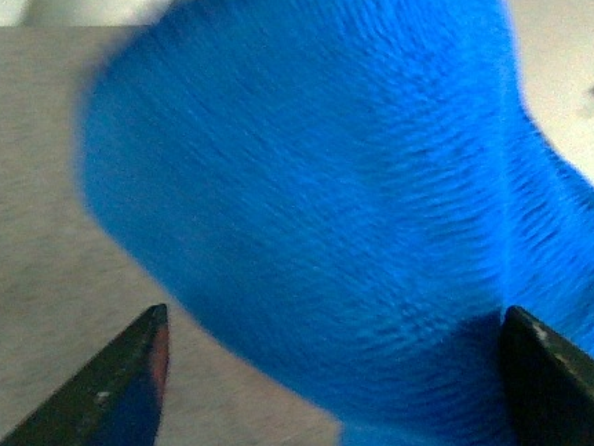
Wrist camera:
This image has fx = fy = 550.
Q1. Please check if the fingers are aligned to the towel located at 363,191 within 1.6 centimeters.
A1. no

